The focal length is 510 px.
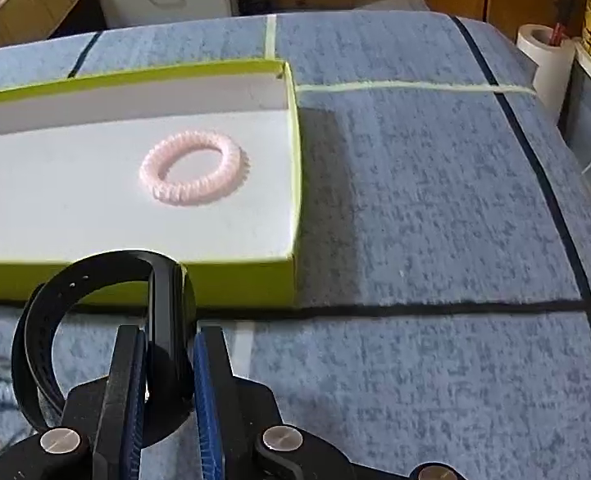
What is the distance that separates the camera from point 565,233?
8.95 inches

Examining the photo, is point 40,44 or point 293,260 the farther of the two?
point 40,44

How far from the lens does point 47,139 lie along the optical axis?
29.3cm

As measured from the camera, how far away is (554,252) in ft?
0.722

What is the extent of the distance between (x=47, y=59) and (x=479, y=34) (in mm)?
361

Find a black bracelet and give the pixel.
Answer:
(103,322)

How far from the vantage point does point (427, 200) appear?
0.808 feet

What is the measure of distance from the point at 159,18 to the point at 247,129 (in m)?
1.233

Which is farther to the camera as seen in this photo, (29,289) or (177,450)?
(29,289)

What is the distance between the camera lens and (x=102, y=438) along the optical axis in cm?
7.4

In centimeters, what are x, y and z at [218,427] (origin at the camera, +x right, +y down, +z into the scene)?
(-1.2, 3.1, 8.0)

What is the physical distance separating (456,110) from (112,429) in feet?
0.906

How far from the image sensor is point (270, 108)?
301mm

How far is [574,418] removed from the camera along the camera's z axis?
168 mm

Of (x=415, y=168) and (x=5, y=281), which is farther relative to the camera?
(x=415, y=168)

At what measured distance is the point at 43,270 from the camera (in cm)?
18.6

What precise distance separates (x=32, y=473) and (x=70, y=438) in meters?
0.010

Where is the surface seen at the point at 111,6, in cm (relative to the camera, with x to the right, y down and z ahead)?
(-50.5, -68.0, 127.9)
